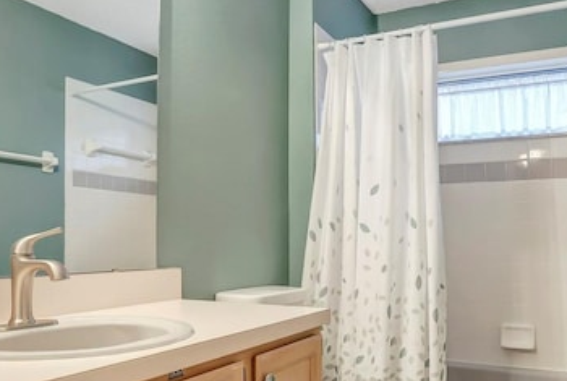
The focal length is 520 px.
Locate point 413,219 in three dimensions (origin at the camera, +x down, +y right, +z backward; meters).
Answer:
(0.13, 0.56, -2.19)

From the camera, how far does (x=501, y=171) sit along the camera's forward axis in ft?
9.29

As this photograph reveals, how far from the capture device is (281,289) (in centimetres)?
217

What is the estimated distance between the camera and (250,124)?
224 cm

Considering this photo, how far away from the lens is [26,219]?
1334 mm

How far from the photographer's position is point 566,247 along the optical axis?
8.66 ft

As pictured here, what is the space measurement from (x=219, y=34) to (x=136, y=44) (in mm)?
446

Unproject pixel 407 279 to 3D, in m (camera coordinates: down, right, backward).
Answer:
(0.38, 0.53, -2.18)

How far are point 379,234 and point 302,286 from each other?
44 centimetres

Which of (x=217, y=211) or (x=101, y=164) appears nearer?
(x=101, y=164)

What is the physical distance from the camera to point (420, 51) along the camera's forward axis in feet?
7.53

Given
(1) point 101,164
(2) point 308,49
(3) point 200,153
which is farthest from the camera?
(2) point 308,49

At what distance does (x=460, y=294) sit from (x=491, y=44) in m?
1.40

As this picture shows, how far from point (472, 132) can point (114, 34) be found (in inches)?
80.7

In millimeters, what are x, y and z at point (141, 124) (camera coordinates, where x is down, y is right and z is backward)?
(-203, -442, -1713)

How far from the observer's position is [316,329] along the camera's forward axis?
57.5 inches

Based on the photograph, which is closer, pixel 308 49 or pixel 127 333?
pixel 127 333

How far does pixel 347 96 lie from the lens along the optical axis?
240 centimetres

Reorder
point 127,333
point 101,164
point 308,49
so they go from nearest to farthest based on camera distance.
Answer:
point 127,333 < point 101,164 < point 308,49

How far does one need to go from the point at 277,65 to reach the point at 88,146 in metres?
1.17

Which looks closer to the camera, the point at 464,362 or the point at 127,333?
the point at 127,333

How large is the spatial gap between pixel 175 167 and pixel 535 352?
212 cm

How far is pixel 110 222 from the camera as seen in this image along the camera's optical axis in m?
1.57
